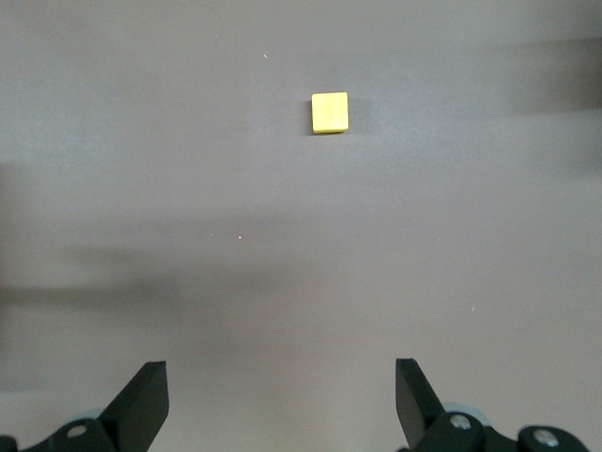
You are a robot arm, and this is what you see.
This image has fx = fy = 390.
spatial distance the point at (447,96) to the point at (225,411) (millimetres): 627
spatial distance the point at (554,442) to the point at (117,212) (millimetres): 641
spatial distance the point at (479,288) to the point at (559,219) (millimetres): 163
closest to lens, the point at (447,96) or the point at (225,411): point at (447,96)
